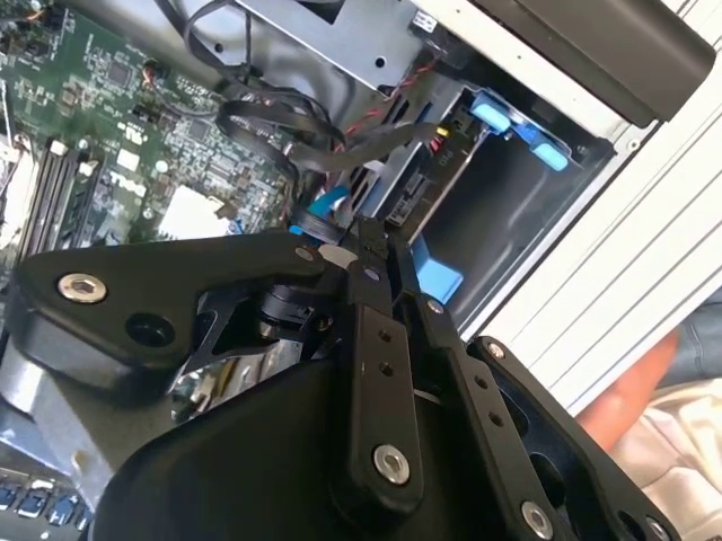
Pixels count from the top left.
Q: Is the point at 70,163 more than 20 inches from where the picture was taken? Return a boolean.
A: False
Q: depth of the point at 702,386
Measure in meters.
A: 0.64 meters.
